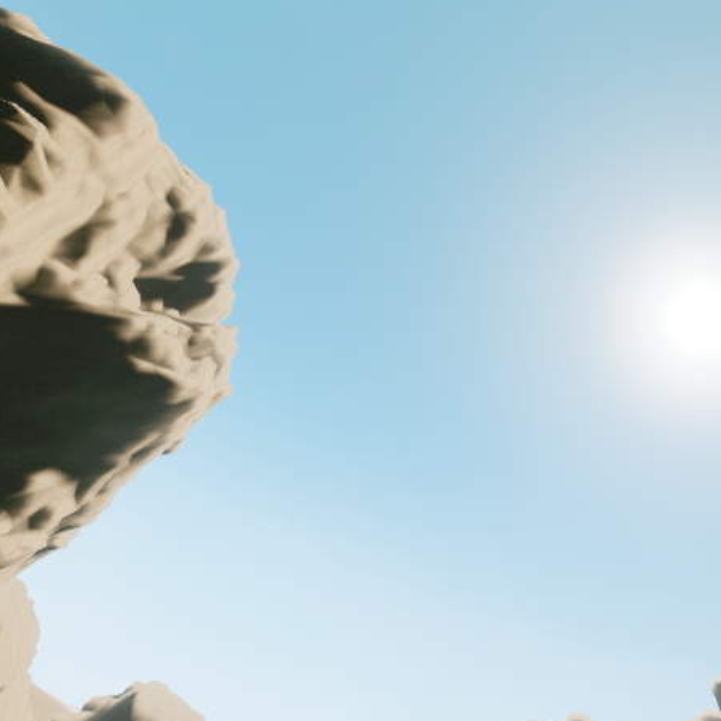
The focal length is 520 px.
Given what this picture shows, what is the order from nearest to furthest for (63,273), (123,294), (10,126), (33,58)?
(10,126) < (33,58) < (63,273) < (123,294)

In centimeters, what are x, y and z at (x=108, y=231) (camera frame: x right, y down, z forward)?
(-1263, -677, 2740)

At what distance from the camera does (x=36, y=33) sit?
981 inches

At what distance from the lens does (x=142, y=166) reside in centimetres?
2809

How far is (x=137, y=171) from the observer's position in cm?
2792

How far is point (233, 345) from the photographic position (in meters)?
37.1

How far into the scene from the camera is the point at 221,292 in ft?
123

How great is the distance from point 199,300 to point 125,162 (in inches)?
476

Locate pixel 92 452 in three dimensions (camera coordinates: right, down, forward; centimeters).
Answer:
(-1572, 526, 3299)

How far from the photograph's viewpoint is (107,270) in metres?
29.4

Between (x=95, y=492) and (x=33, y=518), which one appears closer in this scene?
(x=33, y=518)

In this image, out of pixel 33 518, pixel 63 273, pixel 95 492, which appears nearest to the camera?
pixel 63 273

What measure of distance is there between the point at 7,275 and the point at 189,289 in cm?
1255

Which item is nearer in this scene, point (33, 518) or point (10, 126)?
point (10, 126)

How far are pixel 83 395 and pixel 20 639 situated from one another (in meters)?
24.0

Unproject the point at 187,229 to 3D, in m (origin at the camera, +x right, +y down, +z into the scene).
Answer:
(-10.24, -8.12, 32.06)

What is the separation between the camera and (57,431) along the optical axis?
3018 cm

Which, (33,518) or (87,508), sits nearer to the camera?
(33,518)

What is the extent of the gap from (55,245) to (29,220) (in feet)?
10.4

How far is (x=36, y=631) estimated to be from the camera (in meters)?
58.1

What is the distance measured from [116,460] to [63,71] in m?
22.1

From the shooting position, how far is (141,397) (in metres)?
30.9

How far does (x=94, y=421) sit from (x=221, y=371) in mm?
8461
